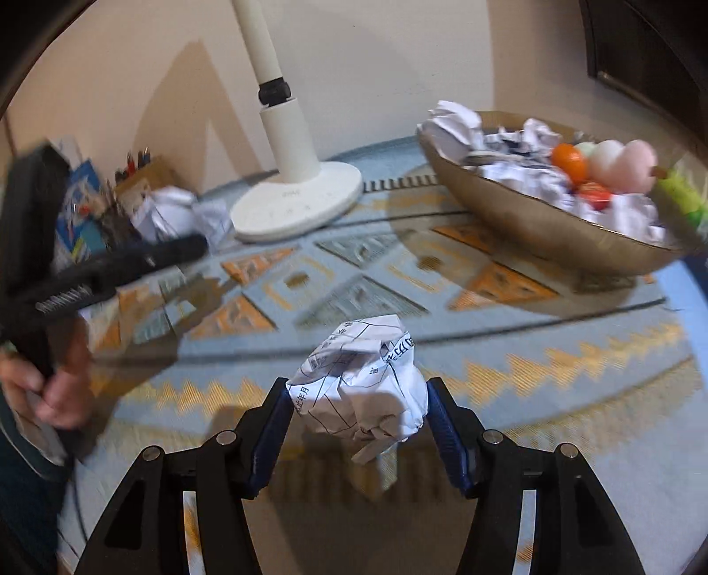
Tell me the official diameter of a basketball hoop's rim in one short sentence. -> A basketball hoop's rim is 18 inches (about 46 cm) in diameter.
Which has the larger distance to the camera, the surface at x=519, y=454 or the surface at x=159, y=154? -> the surface at x=159, y=154
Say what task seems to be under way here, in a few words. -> Gathering crumpled paper into a bowl
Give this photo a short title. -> Paper Ball in the Gripper
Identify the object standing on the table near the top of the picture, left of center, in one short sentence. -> It is a white stand with a round base and an upright pole.
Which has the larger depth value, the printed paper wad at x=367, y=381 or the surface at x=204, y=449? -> the printed paper wad at x=367, y=381
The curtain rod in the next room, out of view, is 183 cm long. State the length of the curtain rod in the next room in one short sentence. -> The curtain rod is 183 cm long.
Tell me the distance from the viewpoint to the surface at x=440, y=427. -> 8.5 cm
